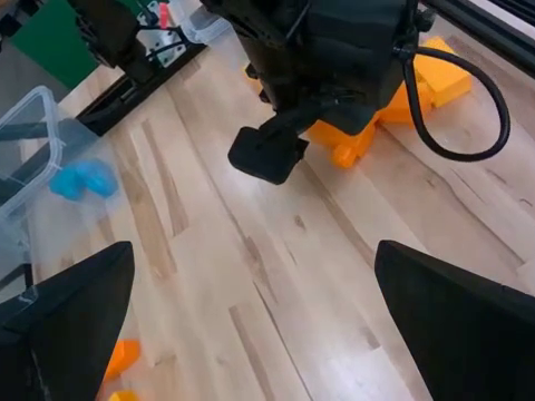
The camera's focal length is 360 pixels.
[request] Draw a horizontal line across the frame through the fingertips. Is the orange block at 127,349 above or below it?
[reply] Below.
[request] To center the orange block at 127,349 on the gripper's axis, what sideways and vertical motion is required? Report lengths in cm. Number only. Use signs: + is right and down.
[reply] (-14.0, 28.6)
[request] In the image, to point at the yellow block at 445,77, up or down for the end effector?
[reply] up
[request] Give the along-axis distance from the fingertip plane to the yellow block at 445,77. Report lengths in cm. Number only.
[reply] 29.8
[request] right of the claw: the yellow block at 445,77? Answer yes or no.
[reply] Yes.
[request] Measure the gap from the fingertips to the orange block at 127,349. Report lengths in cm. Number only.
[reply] 41.5
